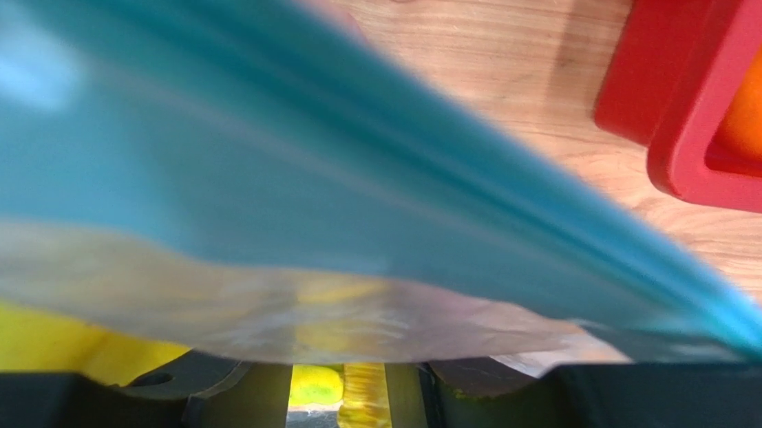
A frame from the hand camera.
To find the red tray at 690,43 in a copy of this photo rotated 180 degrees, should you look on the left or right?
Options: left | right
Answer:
left
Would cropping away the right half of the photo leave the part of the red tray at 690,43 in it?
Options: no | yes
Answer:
no
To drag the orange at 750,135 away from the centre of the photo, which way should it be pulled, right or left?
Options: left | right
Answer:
right
